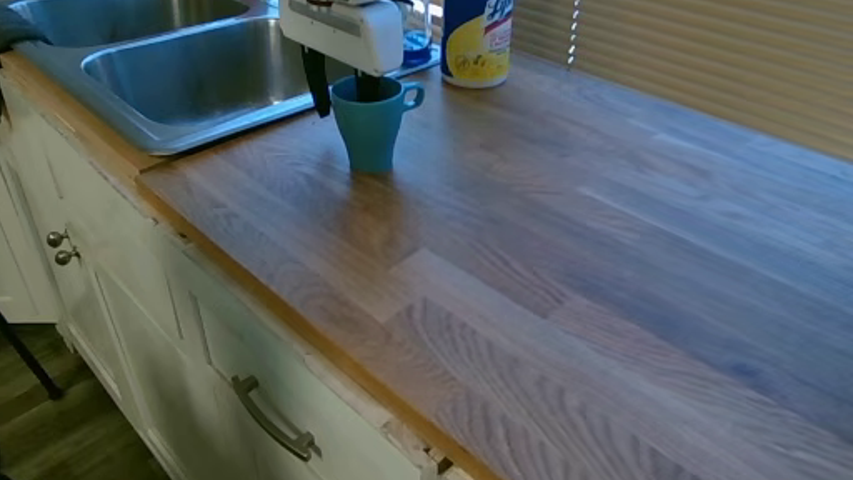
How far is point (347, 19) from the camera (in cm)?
71.0
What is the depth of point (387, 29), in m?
0.69
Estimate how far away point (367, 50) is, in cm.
69.8
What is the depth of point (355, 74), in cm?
74.5
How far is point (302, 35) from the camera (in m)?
0.79
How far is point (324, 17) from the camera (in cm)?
74.3
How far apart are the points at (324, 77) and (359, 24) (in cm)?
14.4
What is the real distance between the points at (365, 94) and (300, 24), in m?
0.12
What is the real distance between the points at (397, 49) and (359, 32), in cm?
4.5
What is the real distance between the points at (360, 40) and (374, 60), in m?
0.03
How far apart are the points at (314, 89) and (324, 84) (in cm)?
1.4
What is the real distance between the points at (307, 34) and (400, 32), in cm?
14.1
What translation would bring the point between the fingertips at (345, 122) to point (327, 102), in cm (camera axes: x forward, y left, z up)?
2.0, 2.6, 2.8
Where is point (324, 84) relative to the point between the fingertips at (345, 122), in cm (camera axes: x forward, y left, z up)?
0.5, 2.8, 4.9
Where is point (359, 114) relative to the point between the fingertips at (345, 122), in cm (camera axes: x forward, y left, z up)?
-5.3, -2.2, 0.5
